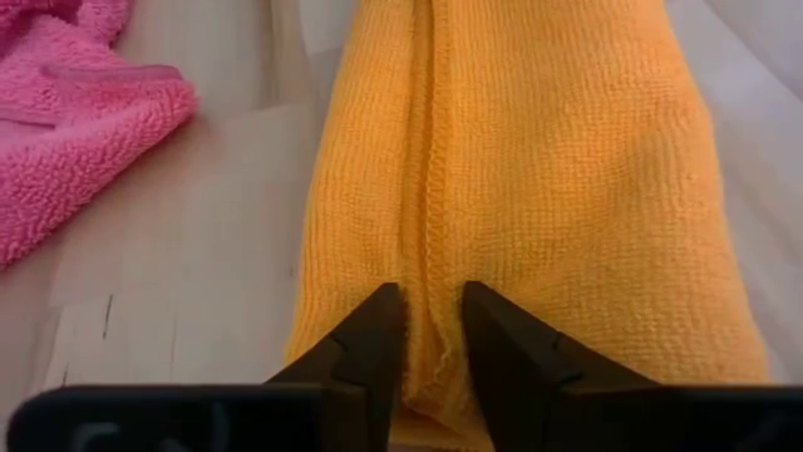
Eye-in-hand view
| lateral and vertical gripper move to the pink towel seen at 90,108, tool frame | 12.3cm to the left and 4.5cm up |
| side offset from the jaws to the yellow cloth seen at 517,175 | 2.2cm to the right |
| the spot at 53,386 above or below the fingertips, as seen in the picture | below |
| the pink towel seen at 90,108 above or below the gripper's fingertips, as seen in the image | above |
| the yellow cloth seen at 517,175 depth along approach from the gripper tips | 1.6cm |
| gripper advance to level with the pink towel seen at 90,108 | 5.6cm |
